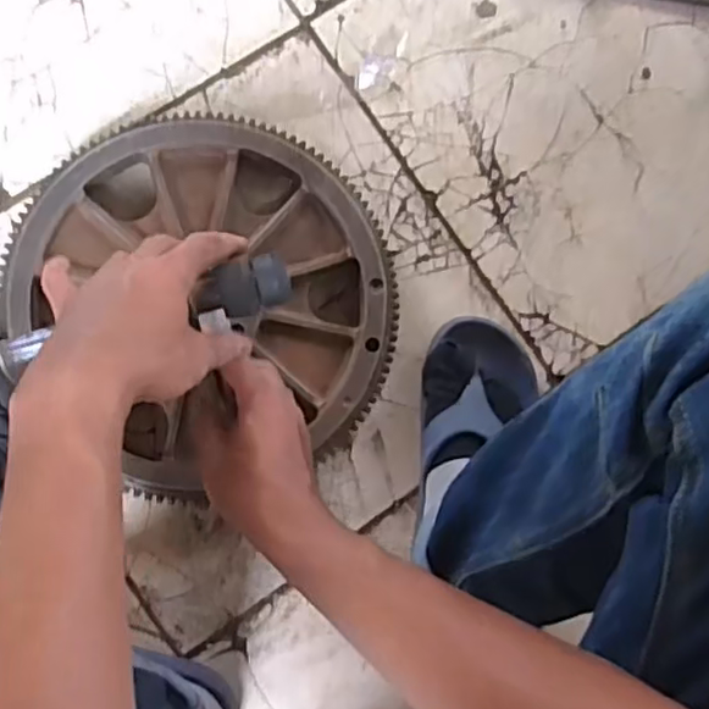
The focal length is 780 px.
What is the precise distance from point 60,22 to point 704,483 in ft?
2.16

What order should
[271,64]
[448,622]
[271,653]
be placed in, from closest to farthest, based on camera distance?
1. [448,622]
2. [271,653]
3. [271,64]

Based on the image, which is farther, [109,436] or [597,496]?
[597,496]

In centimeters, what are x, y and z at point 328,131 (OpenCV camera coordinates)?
(-2.4, -20.1, 71.3)

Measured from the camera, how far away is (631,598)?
347mm

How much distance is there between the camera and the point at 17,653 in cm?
25.4

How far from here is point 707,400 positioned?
307mm

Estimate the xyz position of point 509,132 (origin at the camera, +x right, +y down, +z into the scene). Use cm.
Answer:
(14.3, -20.5, 73.6)

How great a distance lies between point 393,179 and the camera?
720 mm

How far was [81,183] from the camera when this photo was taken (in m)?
0.63

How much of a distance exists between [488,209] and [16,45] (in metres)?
0.45

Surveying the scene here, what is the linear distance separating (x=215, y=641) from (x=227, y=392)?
0.27m

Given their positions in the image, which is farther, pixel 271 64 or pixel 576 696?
pixel 271 64

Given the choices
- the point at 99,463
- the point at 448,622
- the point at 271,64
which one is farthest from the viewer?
the point at 271,64

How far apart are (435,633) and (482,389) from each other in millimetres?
314

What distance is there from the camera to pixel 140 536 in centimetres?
64.8

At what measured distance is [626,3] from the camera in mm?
762

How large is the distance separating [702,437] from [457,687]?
0.15 m

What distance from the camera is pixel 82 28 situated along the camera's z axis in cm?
70.1

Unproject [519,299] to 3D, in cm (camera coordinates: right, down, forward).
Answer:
(14.9, -4.9, 71.9)

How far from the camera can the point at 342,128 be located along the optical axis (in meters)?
0.72

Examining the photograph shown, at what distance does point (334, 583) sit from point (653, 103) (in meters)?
0.59
